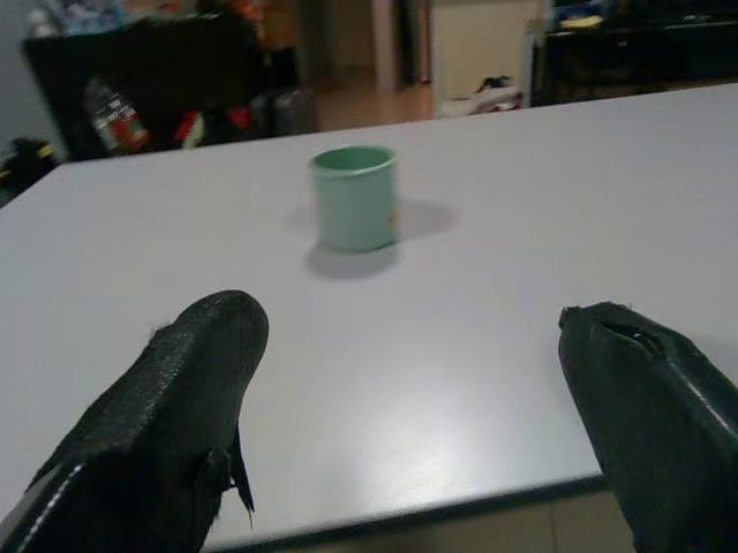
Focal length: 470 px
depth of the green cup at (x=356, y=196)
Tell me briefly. 36.4 centimetres from the camera.
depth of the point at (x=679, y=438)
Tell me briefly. 6.5 centimetres from the camera.
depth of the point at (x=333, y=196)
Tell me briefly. 36.5 centimetres from the camera.
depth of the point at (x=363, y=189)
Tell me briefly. 36.3 centimetres from the camera.
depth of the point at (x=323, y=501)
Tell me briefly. 20.7 centimetres from the camera.
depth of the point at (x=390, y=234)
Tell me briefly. 39.5 centimetres from the camera.
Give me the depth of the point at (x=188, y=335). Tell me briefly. I'd estimate 7.5 centimetres.
